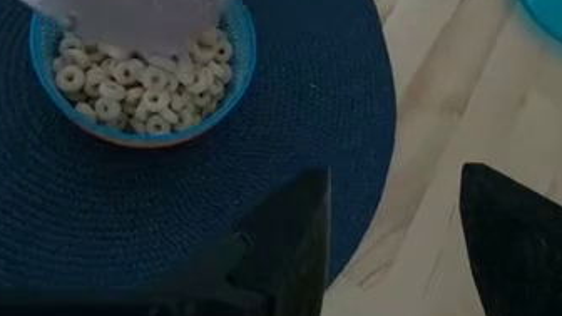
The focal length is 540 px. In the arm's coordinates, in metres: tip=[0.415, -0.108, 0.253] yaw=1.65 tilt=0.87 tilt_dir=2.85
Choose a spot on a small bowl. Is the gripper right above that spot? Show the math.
Small bowl: at (143, 84)
Going straight down, the gripper lands at: (199, 299)
Error right in the image ≈ -0.053 m
Error up in the image ≈ 0.106 m
Image right, in the arm's axes = (cos(yaw), sin(yaw)) = (cos(1.65), sin(1.65)) = (-0.079, 0.997)
Image up, in the arm's axes = (-sin(yaw), cos(yaw)) = (-0.997, -0.079)
Move = error right × image right + error up × image up = -0.053 × (-0.079, 0.997) + 0.106 × (-0.997, -0.079) = (-0.101, -0.061) m
Goal = tip + move = (0.415, -0.108) + (-0.101, -0.061) = (0.314, -0.169) m
Distance to move = √((-0.101)² + (-0.061)²) = 0.118 m
Lined up (within 0.02 m)? 0.118 ≥ 0.02, so no
